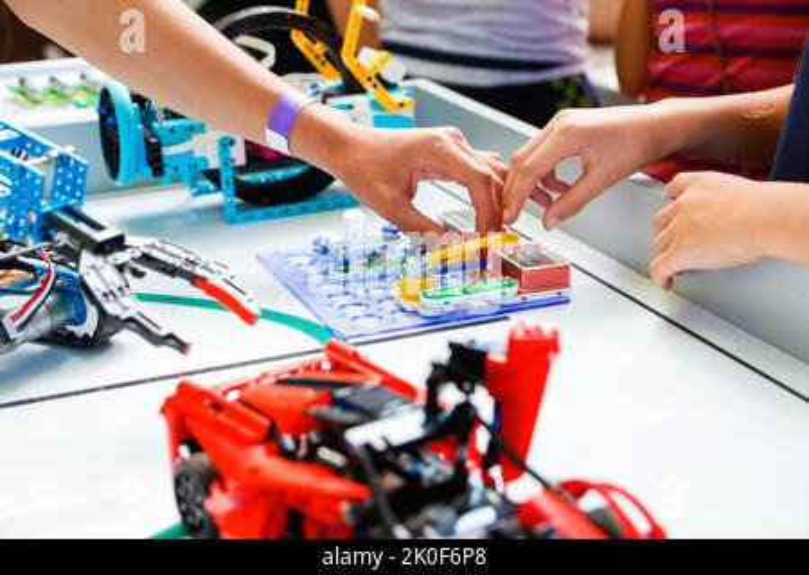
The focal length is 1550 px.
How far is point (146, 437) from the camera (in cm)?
107.2
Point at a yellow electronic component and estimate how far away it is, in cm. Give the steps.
Location: (471, 248)
Edge pixels: (426, 261), (518, 236)
Size in pixels = √((518 - 426)² + (261 - 236)²) = 95 px
True size ≈ 7.7 cm
Distance = focal length × true size / size in pixels = 1550 × 7.7 / 95 = 125.6 cm
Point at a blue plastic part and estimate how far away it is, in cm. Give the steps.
Location: (365, 288)
Edge pixels: (261, 263), (567, 302)
Size in pixels = √((567 - 261)² + (302 - 263)²) = 308 px
True size ≈ 25.3 cm
Distance = focal length × true size / size in pixels = 1550 × 25.3 / 308 = 127.3 cm
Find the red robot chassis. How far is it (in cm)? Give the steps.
Location: (382, 453)
Edge pixels: (169, 446), (658, 525)
Size in pixels = √((658 - 169)² + (525 - 446)²) = 495 px
True size ≈ 28.7 cm
Distance = focal length × true size / size in pixels = 1550 × 28.7 / 495 = 89.9 cm
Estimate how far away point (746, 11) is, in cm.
142.1
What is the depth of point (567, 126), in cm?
128.2
